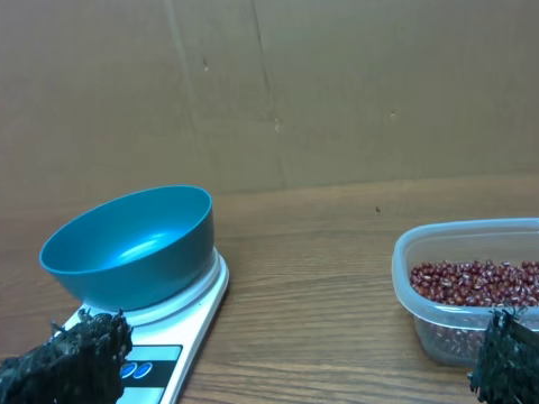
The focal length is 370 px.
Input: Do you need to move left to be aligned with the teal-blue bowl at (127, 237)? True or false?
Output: True
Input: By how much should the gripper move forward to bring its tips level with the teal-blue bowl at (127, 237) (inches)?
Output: 11.9 in
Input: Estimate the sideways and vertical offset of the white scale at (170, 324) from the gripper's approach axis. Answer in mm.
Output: Left: 131 mm and down: 177 mm
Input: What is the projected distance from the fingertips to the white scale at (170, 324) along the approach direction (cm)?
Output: 18.9 cm
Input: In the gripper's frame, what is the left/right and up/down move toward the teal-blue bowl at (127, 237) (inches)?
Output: Left: 8.6 in and down: 5.8 in
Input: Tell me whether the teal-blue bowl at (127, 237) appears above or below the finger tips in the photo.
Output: Above
